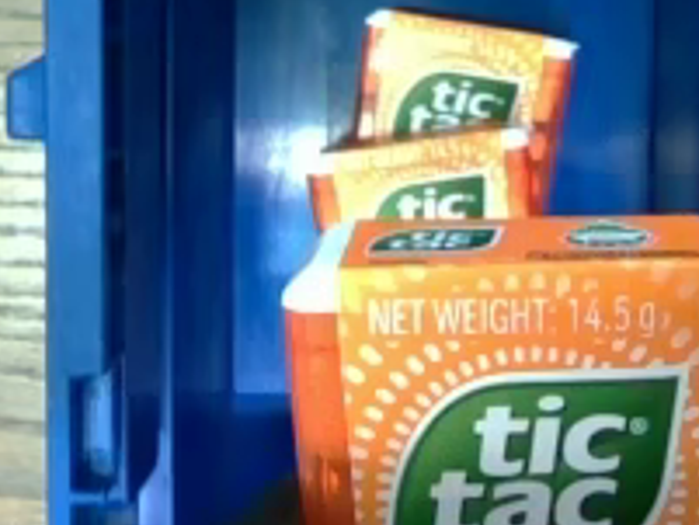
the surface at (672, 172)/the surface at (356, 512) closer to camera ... the surface at (356, 512)
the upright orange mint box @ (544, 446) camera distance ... 0.084 m
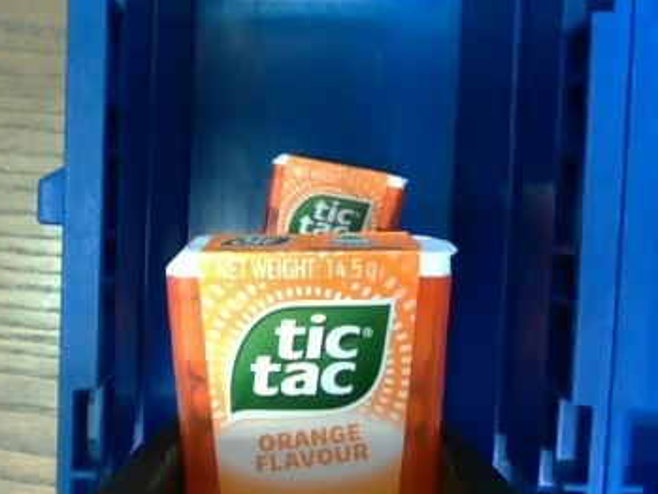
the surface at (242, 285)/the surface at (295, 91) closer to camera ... the surface at (242, 285)
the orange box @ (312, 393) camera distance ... 0.081 m
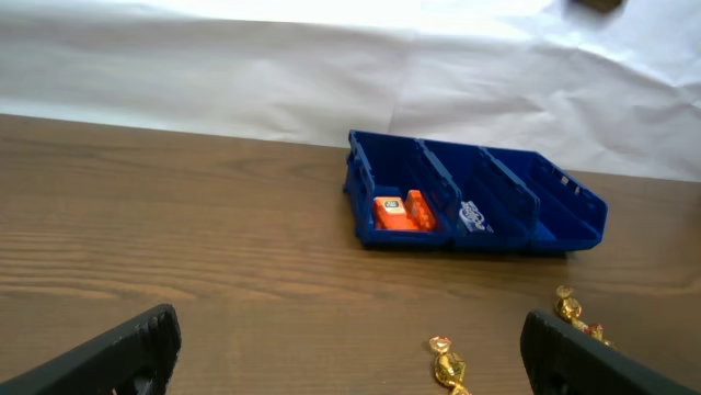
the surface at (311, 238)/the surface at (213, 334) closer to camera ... the surface at (213, 334)
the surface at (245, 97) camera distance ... 0.562 m
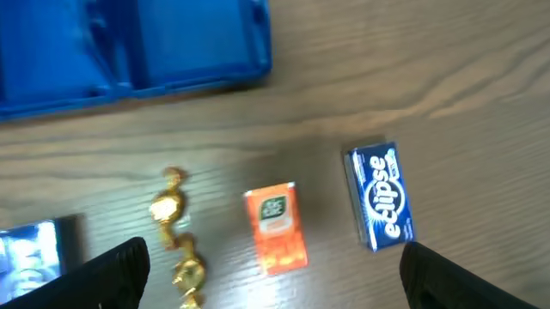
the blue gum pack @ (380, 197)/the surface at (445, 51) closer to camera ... the blue gum pack @ (380, 197)
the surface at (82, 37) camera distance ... 0.145 m
